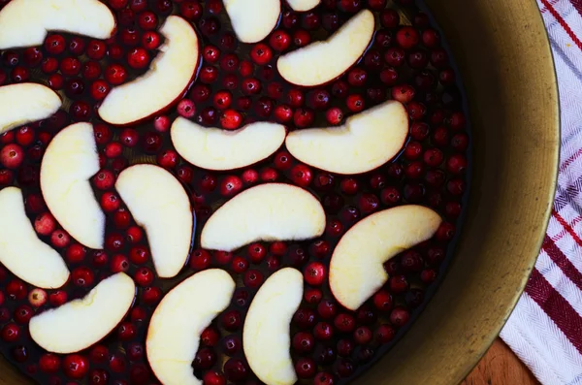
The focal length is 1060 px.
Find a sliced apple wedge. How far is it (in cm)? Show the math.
Pixel: (74, 183)
Endpoints: (66, 127), (82, 243)
Span in pixels = sqrt((82 - 66)**2 + (243 - 127)**2) = 117 px
True span ~ 6.6 cm
Depth = focal length * true span / span in pixels = 1060 * 6.6 / 117 = 59.8 cm
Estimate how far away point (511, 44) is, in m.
0.549
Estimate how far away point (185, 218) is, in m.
0.594
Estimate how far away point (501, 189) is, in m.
0.557
